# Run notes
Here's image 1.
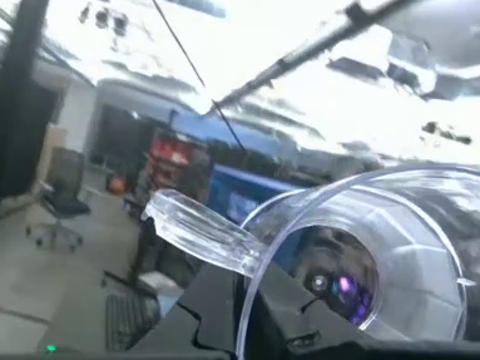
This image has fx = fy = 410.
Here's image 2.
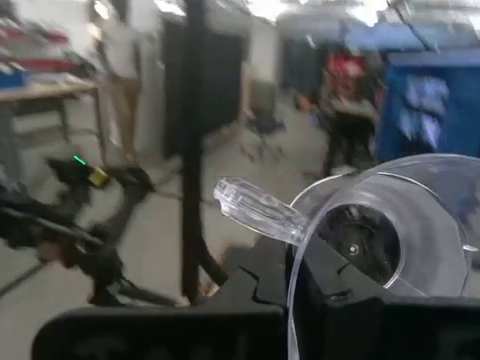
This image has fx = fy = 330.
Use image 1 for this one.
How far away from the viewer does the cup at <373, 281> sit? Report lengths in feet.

0.5 ft

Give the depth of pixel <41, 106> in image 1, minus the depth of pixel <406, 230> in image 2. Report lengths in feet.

14.2 ft

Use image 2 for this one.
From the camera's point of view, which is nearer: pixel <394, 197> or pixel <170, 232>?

pixel <394, 197>

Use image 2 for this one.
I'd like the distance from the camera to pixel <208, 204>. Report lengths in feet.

11.2 ft

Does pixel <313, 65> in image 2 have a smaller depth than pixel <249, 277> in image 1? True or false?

false

